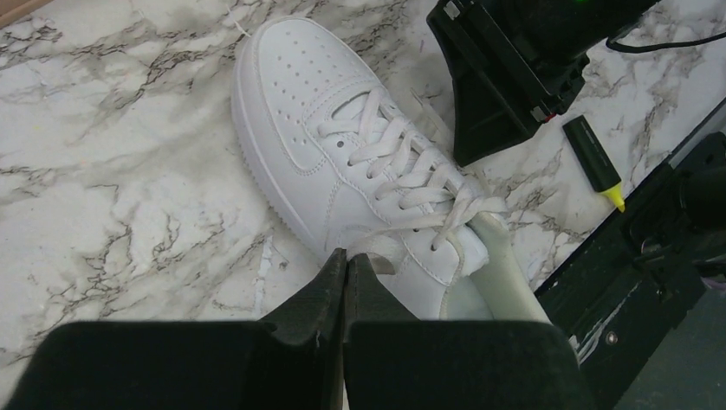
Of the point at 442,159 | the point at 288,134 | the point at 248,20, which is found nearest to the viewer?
the point at 442,159

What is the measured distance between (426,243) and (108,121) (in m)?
0.216

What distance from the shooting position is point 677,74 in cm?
42.2

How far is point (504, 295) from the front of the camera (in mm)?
225

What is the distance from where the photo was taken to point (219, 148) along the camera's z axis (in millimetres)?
260

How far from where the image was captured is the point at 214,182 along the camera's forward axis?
256 millimetres

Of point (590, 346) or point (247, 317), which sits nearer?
point (247, 317)

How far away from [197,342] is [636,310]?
0.431 m

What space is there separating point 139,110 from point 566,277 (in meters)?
0.367

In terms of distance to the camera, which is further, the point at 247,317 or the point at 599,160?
the point at 599,160

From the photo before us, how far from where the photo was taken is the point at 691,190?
371 millimetres

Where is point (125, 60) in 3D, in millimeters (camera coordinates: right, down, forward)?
(-158, -96, 250)

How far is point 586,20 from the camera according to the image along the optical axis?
189 millimetres

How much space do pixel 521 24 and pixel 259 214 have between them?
0.201 m

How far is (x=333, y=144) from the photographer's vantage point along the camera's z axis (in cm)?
21.5

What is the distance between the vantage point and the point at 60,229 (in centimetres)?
22.6

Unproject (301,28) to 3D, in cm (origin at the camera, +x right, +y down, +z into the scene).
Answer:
(-3.9, -11.0, 23.5)

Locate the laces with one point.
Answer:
(405,169)
